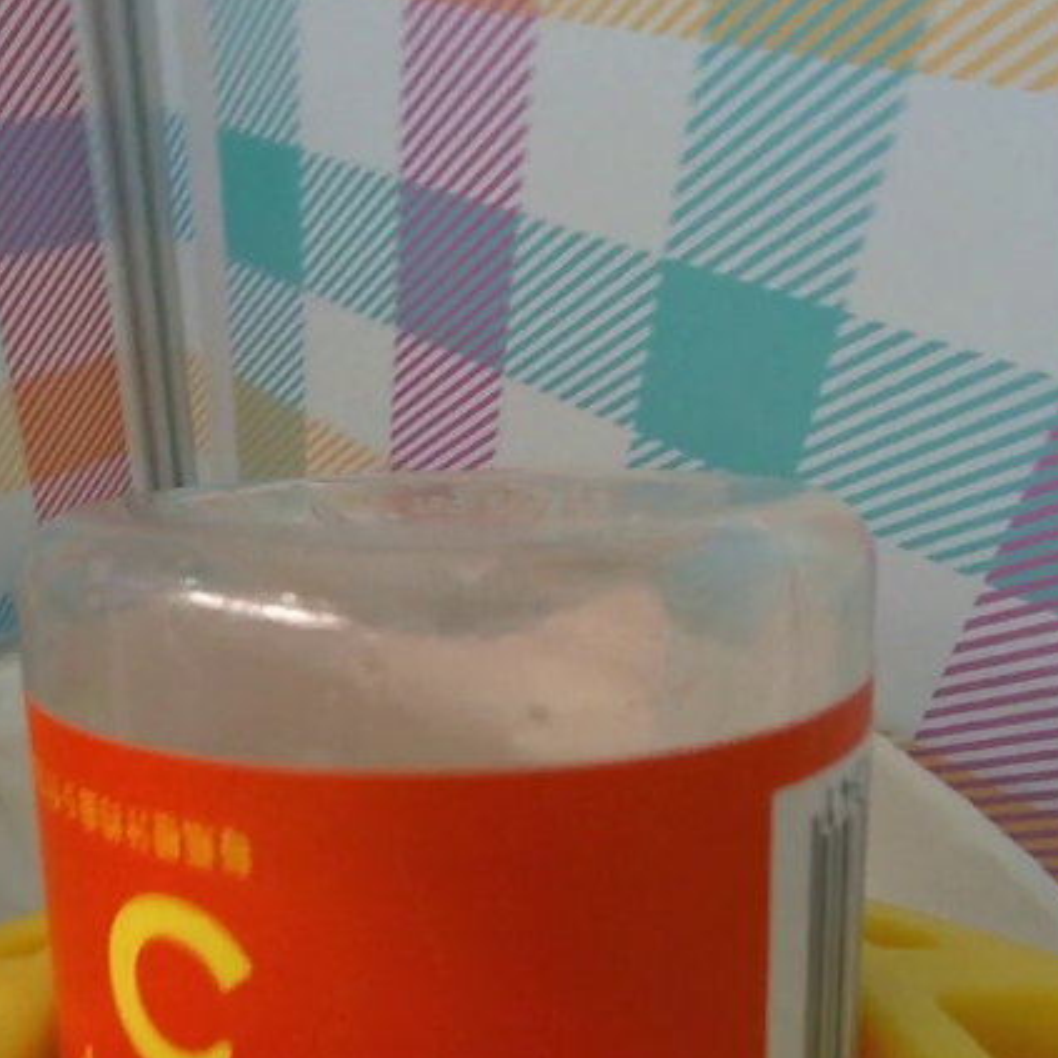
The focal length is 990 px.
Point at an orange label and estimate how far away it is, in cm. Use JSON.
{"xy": [321, 969], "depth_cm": 5.2}
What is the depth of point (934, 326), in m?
0.374
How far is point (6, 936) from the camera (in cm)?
8.1
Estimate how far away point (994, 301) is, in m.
0.356
